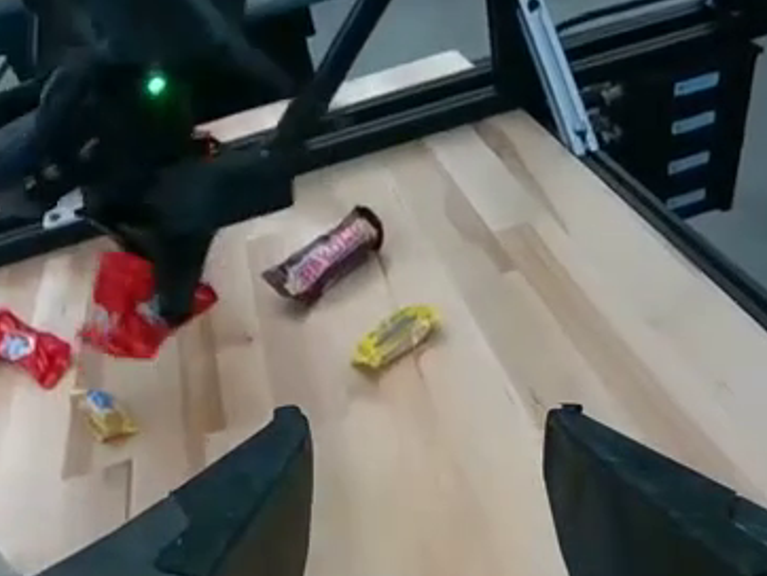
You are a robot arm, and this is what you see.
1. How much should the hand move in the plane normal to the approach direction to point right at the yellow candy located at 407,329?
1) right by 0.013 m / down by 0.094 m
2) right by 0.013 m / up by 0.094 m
1)
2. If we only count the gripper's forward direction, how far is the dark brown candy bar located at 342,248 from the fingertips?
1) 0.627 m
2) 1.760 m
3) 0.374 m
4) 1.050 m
3)
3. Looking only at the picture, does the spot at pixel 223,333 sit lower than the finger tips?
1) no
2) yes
1)
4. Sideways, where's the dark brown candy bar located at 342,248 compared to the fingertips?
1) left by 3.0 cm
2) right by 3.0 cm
1)
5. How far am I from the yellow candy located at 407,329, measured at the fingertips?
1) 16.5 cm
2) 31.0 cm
2)
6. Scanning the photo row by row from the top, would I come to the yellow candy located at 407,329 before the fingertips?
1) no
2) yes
2)
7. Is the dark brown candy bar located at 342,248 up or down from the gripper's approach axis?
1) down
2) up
1)
